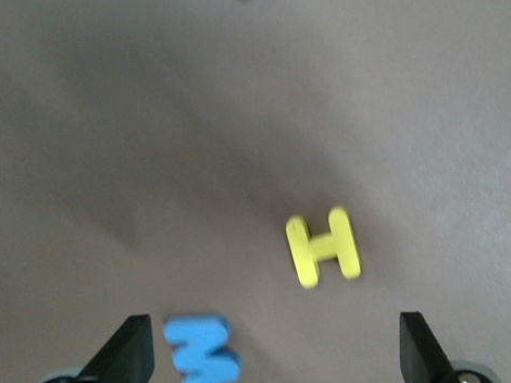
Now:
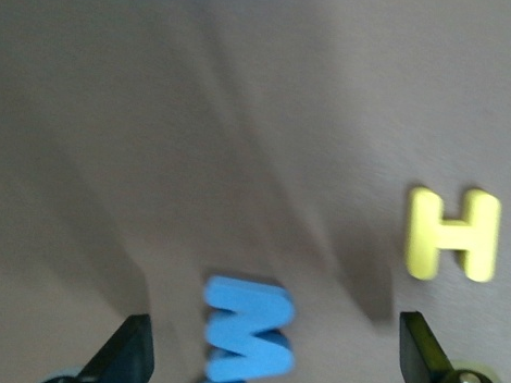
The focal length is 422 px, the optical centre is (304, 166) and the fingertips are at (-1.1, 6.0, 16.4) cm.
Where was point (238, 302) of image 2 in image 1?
[190, 334]
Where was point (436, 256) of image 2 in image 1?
[316, 266]
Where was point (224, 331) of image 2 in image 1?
[185, 357]
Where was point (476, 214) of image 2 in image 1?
[333, 224]
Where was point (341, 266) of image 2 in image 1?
[255, 290]
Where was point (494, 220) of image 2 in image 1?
[347, 224]
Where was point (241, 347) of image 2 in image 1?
[199, 367]
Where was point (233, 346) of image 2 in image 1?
[193, 368]
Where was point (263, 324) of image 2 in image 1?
[210, 347]
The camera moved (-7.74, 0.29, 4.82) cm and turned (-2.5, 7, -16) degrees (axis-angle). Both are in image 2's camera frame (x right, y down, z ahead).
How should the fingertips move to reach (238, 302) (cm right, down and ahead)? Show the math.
In image 1: (190, 334)
Lens distortion: small
Without the rotation = (190, 334) rotated by (2.5, -7, 16) degrees = (94, 275)
Parallax in x = 94 − 238 = -144 px
Pixels from centre = 94 − 304 = -210 px
Depth = (focal length × move right − pixels from centre × move ahead) ÷ parallax = (422 × (-7.74) − (-210) × 4.82) ÷ (-144) = (-3266.28 − (-1012.2)) ÷ (-144) = -2254.08 ÷ (-144) = 15.7 cm
Right of the camera = (x − centre x) × depth ÷ focal length = (238 − 304) × 15.7 ÷ 422 = -2.5 cm
Down from the camera = (y − centre y) × depth ÷ focal length = (302 − 166) × 15.7 ÷ 422 = 5.1 cm
From the fingertips = (right, down, depth) − fingertips = (-2.5, 5.1, 15.7) − (-1.1, 6.0, 16.4) = (-1.4, -0.9, -0.7) cm
Would the fingertips close on that exact spot? yes
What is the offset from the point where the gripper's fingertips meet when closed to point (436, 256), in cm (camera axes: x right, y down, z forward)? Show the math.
In image 1: (316, 266)
Lens distortion: small
Without the rotation = (316, 266) rotated by (2.5, -7, 16) degrees = (240, 240)
Parallax in x = 240 − 436 = -196 px
Pixels from centre = 240 − 304 = -64 px
Depth = (focal length × move right − pixels from centre × move ahead) ÷ parallax = (422 × (-7.74) − (-64) × 4.82) ÷ (-196) = (-3266.28 − (-308.48)) ÷ (-196) = -2957.8 ÷ (-196) = 15.1 cm
Right of the camera = (x − centre x) × depth ÷ focal length = (436 − 304) × 15.1 ÷ 422 = 4.7 cm
Down from the camera = (y − centre y) × depth ÷ focal length = (256 − 166) × 15.1 ÷ 422 = 3.2 cm
From the fingertips = (right, down, depth) − fingertips = (4.7, 3.2, 15.1) − (-1.1, 6.0, 16.4) = (5.8, -2.8, -1.3) cm
Would the fingertips close on that exact spot? no
